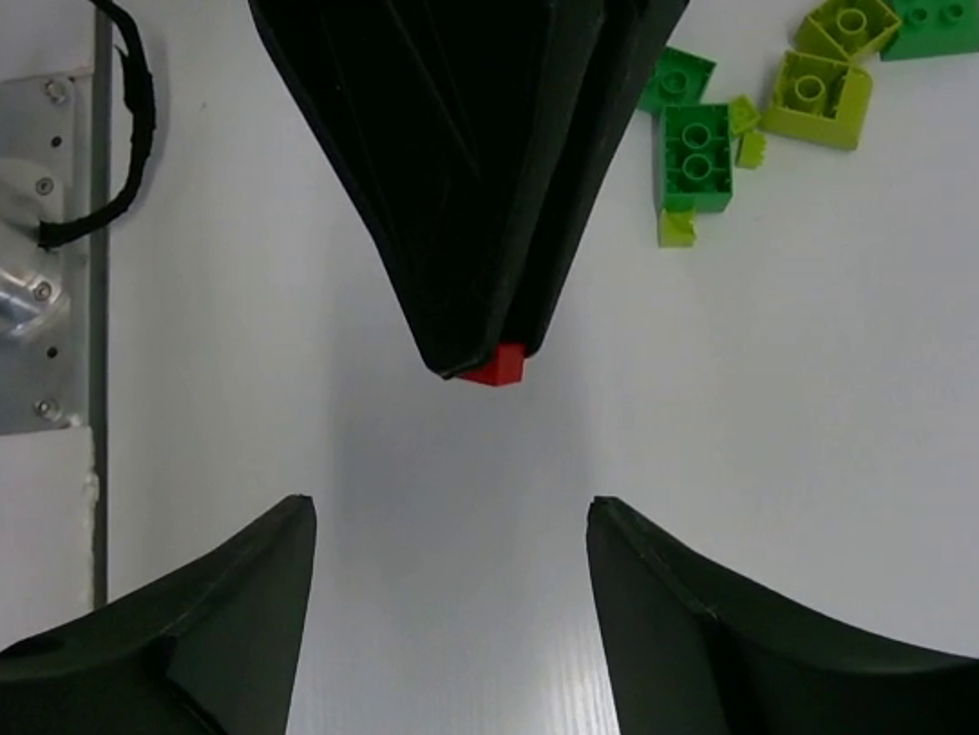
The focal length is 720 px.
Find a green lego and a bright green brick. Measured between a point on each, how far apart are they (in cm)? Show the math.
Green lego: pixel (820, 98), depth: about 33.4 cm
Bright green brick: pixel (695, 131), depth: about 34.1 cm
Difference across the image: about 5.9 cm
Depth difference = 34.1 - 33.4 = 0.7 cm
Distance = sqrt(difference across the image^2 + depth difference^2) = sqrt(5.9^2 + 0.7^2) = 5.9 cm
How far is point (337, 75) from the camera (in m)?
0.127
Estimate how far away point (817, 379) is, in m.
0.333
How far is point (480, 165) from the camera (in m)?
0.120
